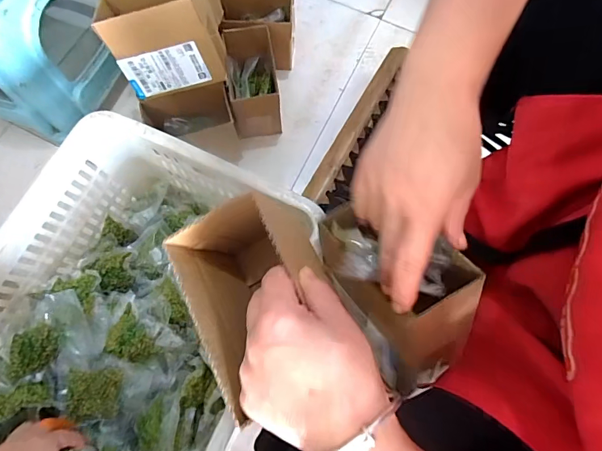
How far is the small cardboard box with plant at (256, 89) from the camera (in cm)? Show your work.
Endpoints: (244, 27), (260, 137)
Actual size ≈ 22.3 cm
Size in the image = √((260 - 244)² + (137 - 27)²) = 111 px
Focal length ≈ 400 px
Depth = focal length · actual size / size in the image = 400 · 22.3 / 111 = 80.4 cm
